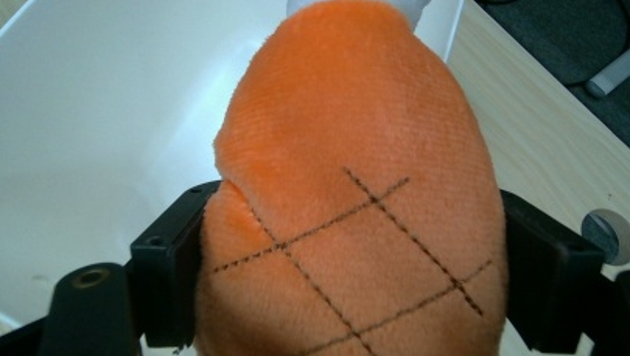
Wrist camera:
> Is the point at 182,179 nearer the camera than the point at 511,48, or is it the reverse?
The point at 182,179.
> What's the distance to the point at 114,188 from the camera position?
Approx. 26.2 centimetres.
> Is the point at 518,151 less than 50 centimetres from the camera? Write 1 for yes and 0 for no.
1
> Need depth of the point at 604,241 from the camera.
Approx. 29.8 centimetres.
